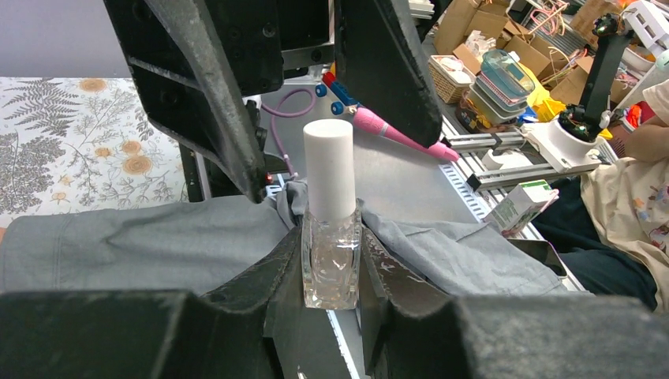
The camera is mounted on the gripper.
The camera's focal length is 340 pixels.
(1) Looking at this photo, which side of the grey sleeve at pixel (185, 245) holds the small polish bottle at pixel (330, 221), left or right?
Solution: right
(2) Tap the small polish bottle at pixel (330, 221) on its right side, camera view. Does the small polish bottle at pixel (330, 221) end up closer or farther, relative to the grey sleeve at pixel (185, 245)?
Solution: closer
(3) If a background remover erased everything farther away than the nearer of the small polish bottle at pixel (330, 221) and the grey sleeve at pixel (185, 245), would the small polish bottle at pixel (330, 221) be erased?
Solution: no
